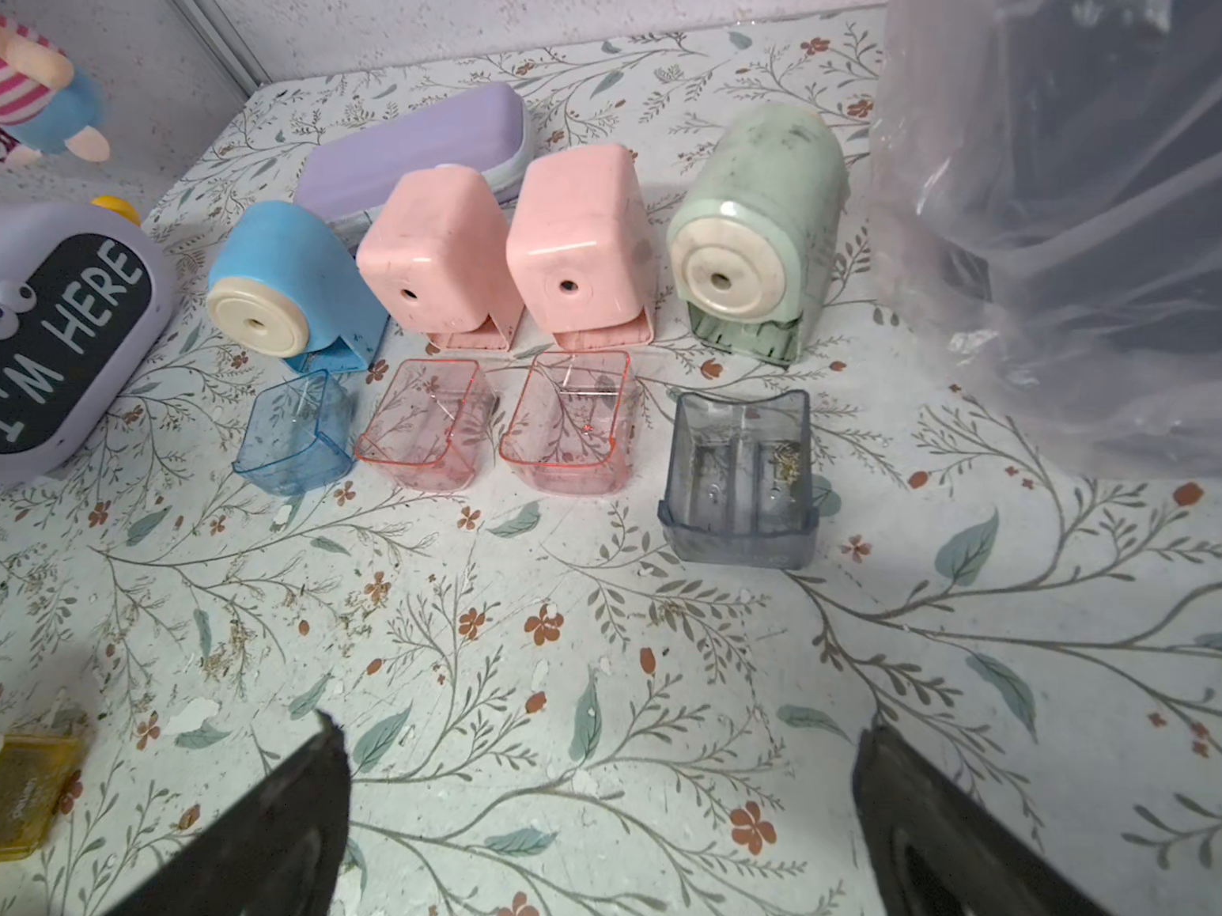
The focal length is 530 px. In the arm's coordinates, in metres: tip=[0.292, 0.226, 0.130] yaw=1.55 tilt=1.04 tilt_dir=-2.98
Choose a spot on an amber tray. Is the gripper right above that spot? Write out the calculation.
Amber tray: at (9, 796)
Spot straight below the gripper: (706, 791)
Gap right in the picture ~ -0.310 m
Gap up in the picture ~ -0.003 m
Picture right, in the arm's axes = (cos(yaw), sin(yaw)) = (cos(1.55), sin(1.55)) = (0.021, 1.000)
Picture up, in the arm's axes = (-sin(yaw), cos(yaw)) = (-1.000, 0.021)
Move = gap right * picture right + gap up * picture up = -0.310 * (0.021, 1.000) + (-0.003) * (-1.000, 0.021) = (-0.004, -0.310) m
Target = tip + move = (0.292, 0.226) + (-0.004, -0.310) = (0.288, -0.084) m
Distance to move = sqrt((-0.004)**2 + (-0.310)**2) = 0.310 m
Lined up (within 0.02 m)? 0.310 >= 0.02, so no
